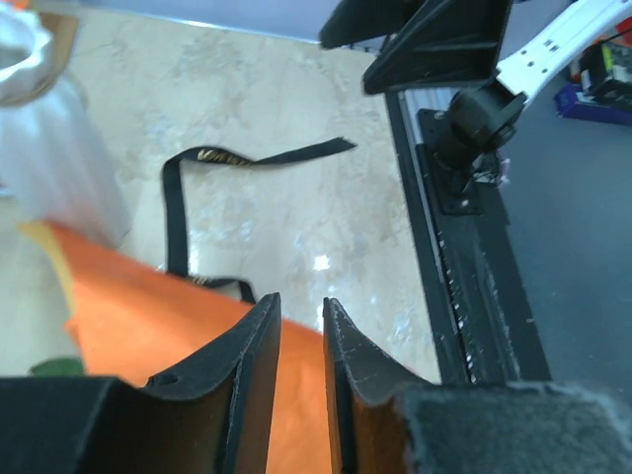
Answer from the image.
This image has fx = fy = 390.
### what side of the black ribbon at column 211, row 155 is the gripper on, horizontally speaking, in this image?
right

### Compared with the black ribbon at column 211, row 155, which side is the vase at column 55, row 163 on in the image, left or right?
left

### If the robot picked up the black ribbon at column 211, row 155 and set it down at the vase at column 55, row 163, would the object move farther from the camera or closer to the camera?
closer

